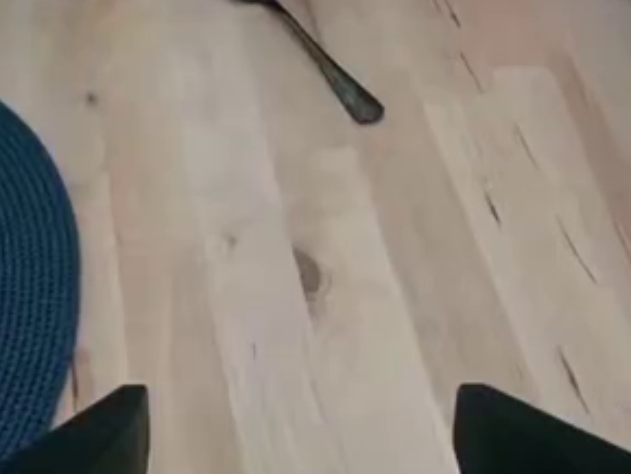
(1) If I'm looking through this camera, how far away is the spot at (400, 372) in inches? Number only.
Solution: 12.5
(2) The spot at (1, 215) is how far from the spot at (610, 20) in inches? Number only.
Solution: 14.1
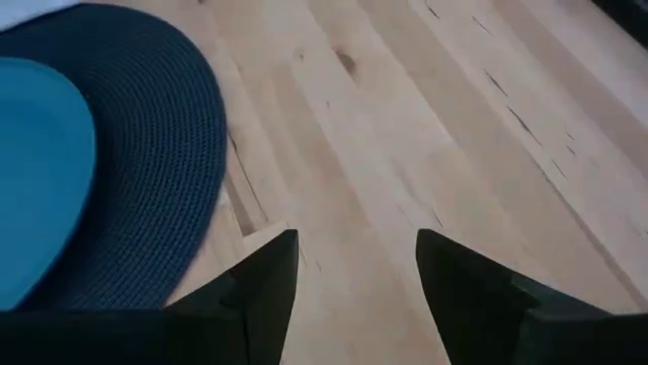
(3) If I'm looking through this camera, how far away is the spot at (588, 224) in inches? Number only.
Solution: 8.7
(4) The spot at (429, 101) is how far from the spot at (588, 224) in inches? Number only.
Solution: 5.6
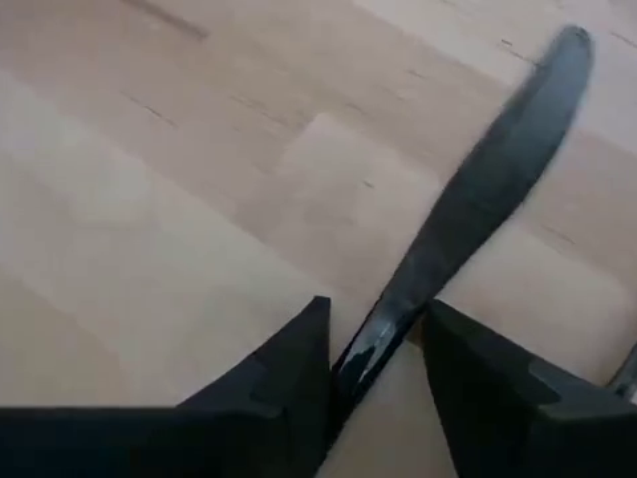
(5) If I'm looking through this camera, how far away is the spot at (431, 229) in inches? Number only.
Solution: 4.4
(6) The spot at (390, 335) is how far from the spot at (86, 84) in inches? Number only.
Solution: 4.3
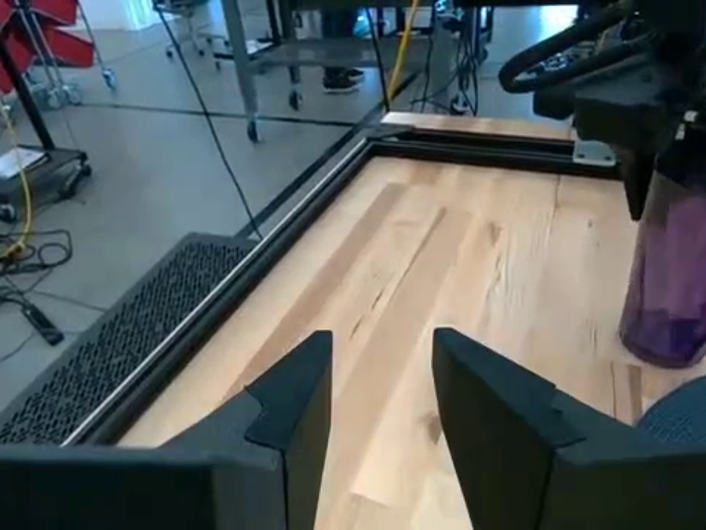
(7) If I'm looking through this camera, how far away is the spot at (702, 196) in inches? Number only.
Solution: 11.3
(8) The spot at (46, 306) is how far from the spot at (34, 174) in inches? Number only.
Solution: 42.2
